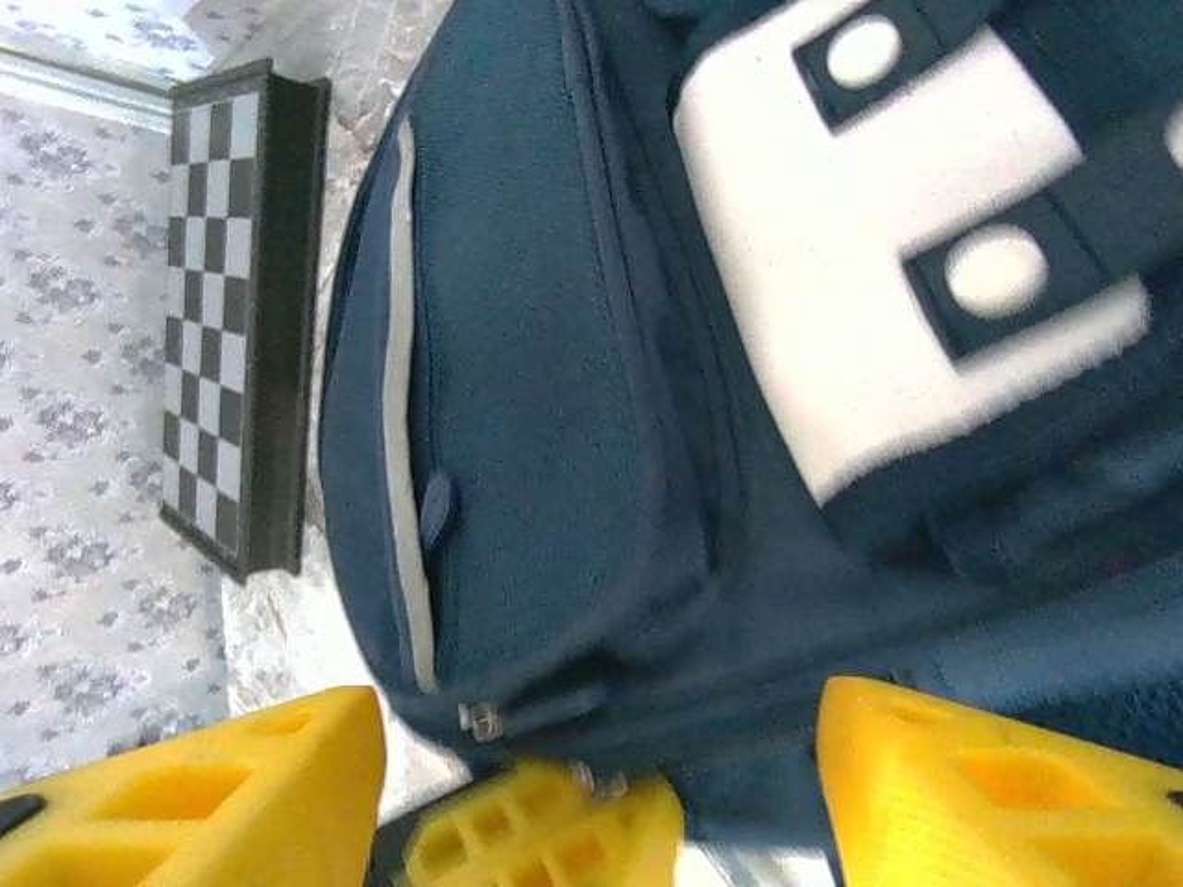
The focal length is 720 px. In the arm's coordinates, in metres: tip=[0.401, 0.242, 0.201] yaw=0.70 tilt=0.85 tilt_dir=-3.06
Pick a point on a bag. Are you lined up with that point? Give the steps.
Bag: pixel (753, 361)
Where the gripper would land, going straight down: (825, 624)
Gap right in the image ≈ -0.017 m
Gap up in the image ≈ 0.053 m
Image right, in the arm's axes = (cos(yaw), sin(yaw)) = (cos(0.70), sin(0.70)) = (0.765, 0.644)
Image up, in the arm's axes = (-sin(yaw), cos(yaw)) = (-0.644, 0.765)
Move = gap right · image right + gap up · image up = -0.017 · (0.765, 0.644) + 0.053 · (-0.644, 0.765) = (-0.047, 0.030) m
New position = tip + move = (0.401, 0.242) + (-0.047, 0.030) = (0.354, 0.272) m
Distance to move = √((-0.047)² + 0.030²) = 0.056 m
Lined up (within 0.02 m)? 0.056 ≥ 0.02, so no
